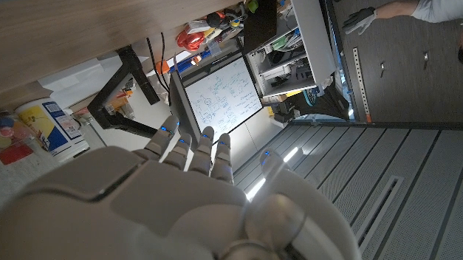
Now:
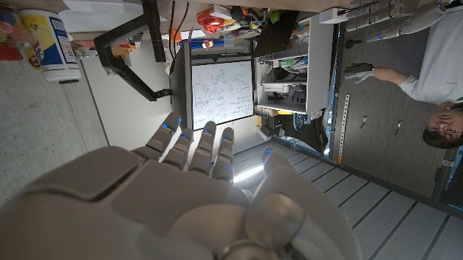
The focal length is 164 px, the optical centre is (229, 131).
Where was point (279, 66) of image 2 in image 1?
[272, 49]
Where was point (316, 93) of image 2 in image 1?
[320, 61]
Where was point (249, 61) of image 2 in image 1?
[241, 58]
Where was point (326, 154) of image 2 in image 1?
[351, 117]
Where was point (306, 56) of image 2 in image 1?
[296, 29]
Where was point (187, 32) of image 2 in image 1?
[171, 60]
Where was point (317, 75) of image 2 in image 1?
[315, 43]
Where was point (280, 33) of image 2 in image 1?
[264, 18]
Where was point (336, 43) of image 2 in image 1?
[323, 1]
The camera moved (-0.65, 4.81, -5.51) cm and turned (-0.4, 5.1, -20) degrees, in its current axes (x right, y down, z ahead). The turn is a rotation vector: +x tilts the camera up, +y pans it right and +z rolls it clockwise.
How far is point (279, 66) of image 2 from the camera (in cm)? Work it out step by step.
Match in image 1: (272, 49)
Lens distortion: small, but non-square pixels can throw off triangulation
Depth ≈ 243.3 cm
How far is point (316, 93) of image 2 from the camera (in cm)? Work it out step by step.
Match in image 1: (320, 61)
Lens distortion: small, but non-square pixels can throw off triangulation
Depth ≈ 205.4 cm
